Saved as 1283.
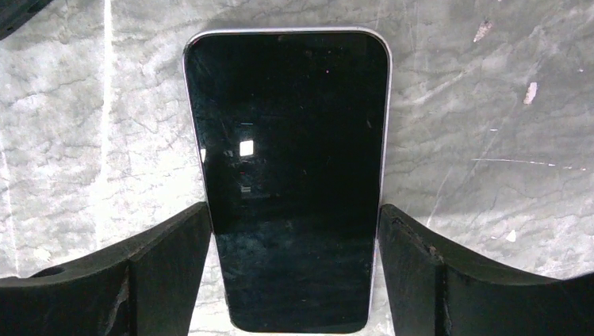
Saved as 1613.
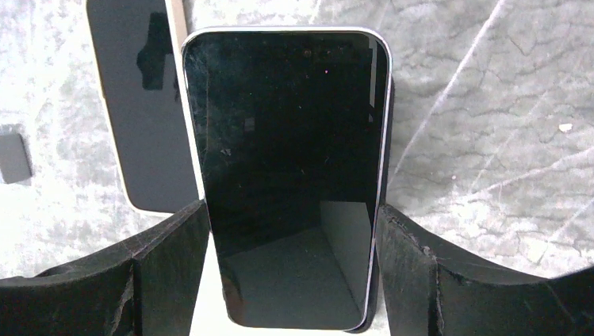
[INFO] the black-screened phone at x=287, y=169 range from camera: 5.3 inches
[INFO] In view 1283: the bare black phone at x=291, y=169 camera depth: 5.3 inches
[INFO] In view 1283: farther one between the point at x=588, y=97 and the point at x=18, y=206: the point at x=18, y=206
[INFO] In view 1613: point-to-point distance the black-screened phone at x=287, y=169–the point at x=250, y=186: 0.7 inches
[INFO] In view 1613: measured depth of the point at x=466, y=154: 6.2 inches
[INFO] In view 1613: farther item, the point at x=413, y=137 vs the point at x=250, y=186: the point at x=413, y=137
